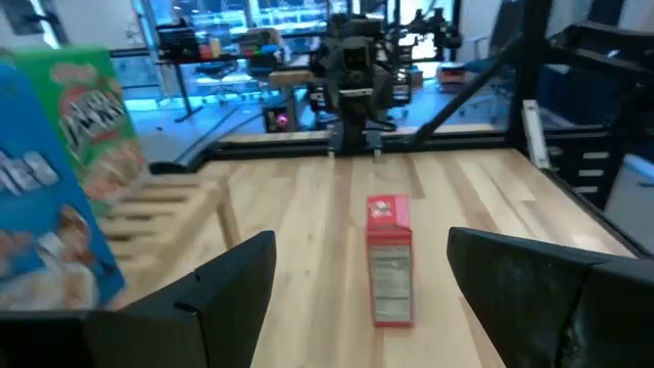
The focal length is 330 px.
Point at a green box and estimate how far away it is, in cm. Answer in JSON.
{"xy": [72, 73], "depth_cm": 24.0}
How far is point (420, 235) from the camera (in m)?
0.49
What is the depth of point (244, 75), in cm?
456.0
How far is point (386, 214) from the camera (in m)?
0.32
